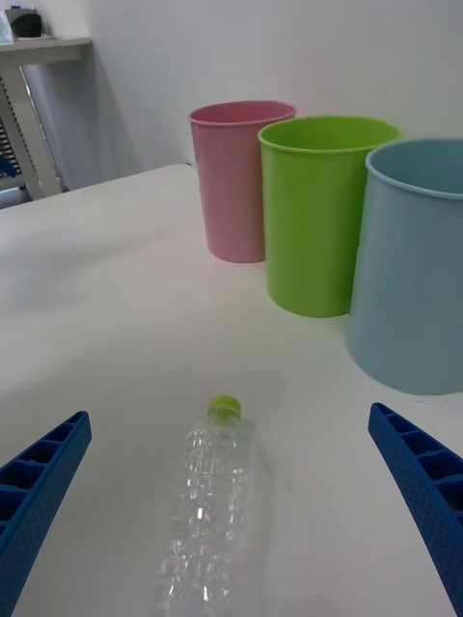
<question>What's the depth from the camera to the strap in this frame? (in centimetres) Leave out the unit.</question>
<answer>Not found.</answer>
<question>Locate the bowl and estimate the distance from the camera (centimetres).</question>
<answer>Not in the image.</answer>
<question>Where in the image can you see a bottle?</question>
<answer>(x=206, y=510)</answer>
